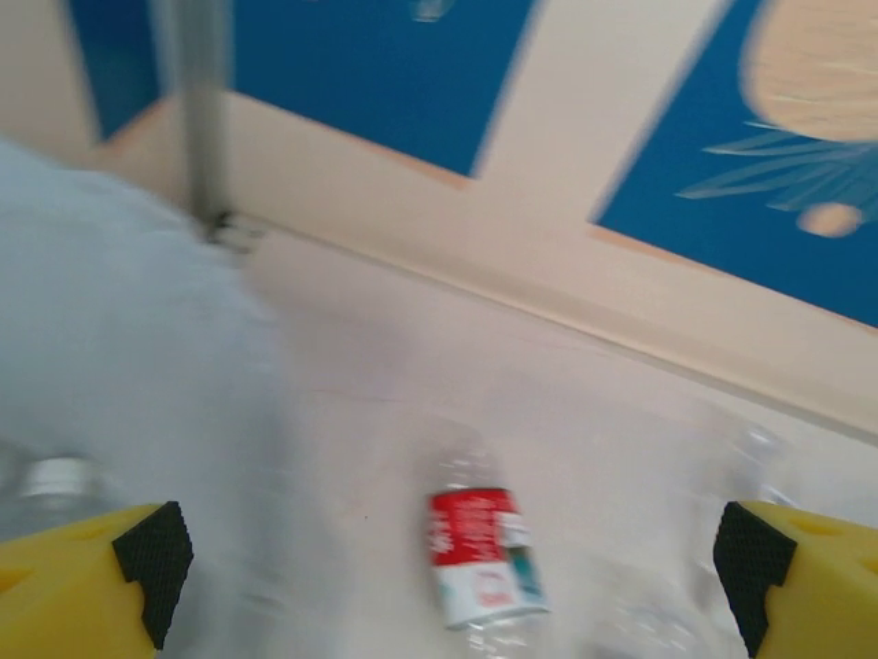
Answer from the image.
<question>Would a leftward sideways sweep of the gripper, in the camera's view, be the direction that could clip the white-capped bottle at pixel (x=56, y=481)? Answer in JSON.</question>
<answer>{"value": "yes"}</answer>
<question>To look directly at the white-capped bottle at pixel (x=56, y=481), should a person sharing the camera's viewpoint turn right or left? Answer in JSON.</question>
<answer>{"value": "left"}</answer>
